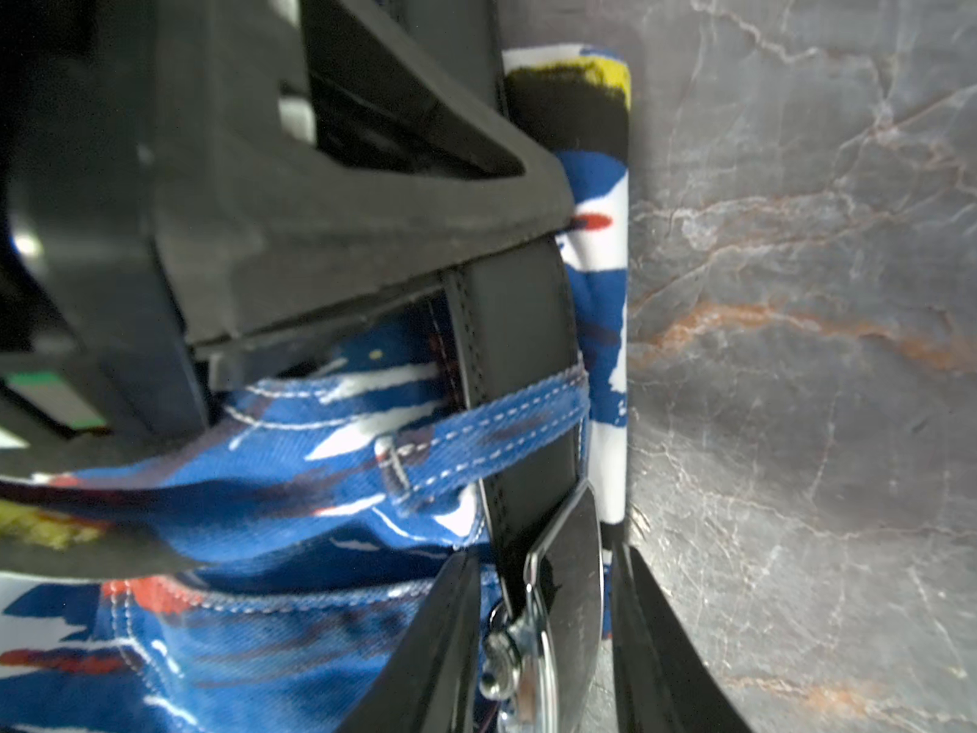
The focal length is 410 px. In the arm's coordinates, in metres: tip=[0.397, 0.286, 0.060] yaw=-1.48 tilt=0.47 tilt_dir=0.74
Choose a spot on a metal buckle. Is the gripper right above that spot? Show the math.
Metal buckle: pixel (570, 610)
Going straight down, the gripper lands at: (541, 595)
Gap right in the picture: about 0.005 m
Gap up in the picture: about -0.007 m
Picture right, in the arm's axes = (cos(yaw), sin(yaw)) = (cos(-1.48), sin(-1.48)) = (0.091, -0.996)
Picture up, in the arm's axes = (-sin(yaw), cos(yaw)) = (0.996, 0.091)
Move = gap right * picture right + gap up * picture up = 0.005 * (0.091, -0.996) + (-0.007) * (0.996, 0.091) = (-0.007, -0.006) m
Goal = tip + move = (0.397, 0.286) + (-0.007, -0.006) = (0.390, 0.280) m
Distance to move = sqrt((-0.007)^2 + (-0.006)^2) = 0.009 m
Lined up (within 0.02 m)? 0.009 < 0.02, so yes
